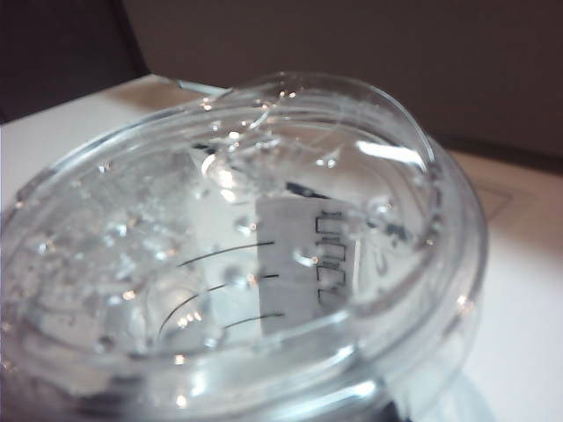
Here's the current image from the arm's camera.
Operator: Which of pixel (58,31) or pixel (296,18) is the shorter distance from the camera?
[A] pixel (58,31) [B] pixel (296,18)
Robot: B
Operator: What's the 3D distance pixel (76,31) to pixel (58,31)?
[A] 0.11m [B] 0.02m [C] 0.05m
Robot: A
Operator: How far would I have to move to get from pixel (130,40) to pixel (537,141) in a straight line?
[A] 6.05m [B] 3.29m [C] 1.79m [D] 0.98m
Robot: B
